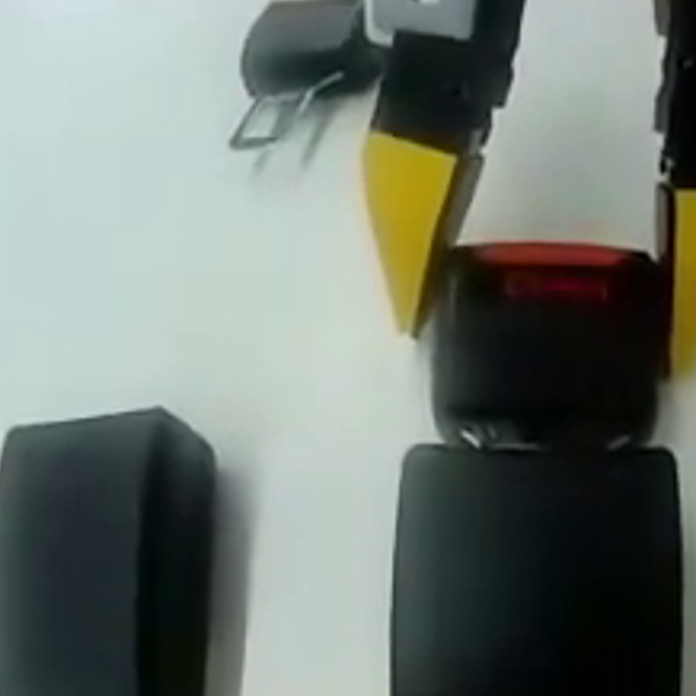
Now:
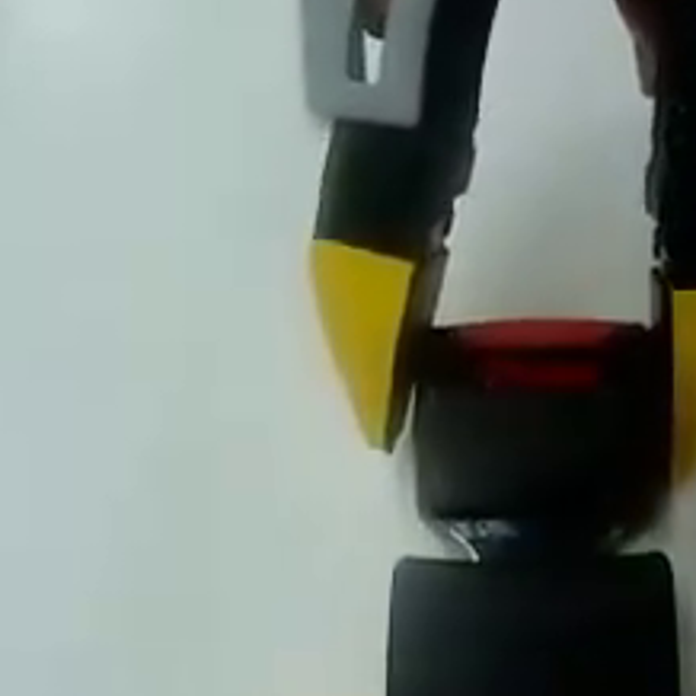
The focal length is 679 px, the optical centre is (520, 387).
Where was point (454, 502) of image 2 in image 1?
moved
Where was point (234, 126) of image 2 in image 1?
[104, 68]
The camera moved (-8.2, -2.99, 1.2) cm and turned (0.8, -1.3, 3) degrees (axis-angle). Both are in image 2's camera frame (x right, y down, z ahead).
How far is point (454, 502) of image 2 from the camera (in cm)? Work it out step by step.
Same point in image 1: it moved, so can't triangulate
Depth: about 13.2 cm
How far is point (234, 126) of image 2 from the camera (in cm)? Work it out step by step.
Same point in image 1: (104, 68)
Lens distortion: too large to triangulate
Depth: about 24.6 cm
